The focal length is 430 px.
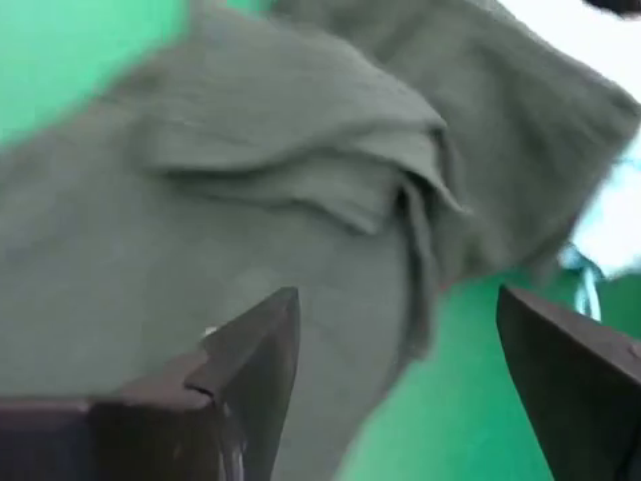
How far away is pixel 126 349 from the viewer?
0.211m

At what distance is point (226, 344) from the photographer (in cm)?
7.5

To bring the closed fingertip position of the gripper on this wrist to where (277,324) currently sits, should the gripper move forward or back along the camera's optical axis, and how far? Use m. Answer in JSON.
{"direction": "back", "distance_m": 0.024}

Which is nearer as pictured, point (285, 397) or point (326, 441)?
point (285, 397)

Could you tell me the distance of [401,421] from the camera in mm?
262

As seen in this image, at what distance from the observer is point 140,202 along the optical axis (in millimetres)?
224

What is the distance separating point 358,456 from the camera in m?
0.247

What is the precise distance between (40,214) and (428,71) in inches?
8.22

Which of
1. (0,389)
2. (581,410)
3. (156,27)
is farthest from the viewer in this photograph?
(156,27)

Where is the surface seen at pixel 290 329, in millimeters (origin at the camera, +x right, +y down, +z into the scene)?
(-6, 19, 95)

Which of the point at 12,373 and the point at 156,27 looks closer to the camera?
the point at 12,373

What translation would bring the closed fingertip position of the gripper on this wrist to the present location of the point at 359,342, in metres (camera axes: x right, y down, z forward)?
(0.002, 0.036, 0.122)

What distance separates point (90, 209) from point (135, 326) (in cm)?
6.1

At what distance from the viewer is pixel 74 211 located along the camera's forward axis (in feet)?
0.713

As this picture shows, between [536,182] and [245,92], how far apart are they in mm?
158

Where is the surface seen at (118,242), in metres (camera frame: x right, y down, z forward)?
(-0.098, 0.001, 0.219)

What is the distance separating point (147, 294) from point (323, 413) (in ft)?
0.350

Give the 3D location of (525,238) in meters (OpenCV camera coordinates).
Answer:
(0.114, -0.001, 0.231)

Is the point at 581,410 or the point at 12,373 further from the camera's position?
the point at 12,373

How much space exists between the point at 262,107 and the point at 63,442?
0.194 metres

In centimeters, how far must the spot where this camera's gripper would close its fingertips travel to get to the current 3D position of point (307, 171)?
12.3

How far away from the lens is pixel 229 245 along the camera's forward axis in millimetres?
227

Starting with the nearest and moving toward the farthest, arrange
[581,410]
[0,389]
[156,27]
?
1. [581,410]
2. [0,389]
3. [156,27]

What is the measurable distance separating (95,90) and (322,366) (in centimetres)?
19.8

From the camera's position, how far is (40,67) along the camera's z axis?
0.246 m

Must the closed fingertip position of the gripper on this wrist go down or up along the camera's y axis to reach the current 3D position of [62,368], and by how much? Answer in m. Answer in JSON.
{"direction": "down", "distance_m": 0.038}

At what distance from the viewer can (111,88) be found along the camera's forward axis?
0.798 ft
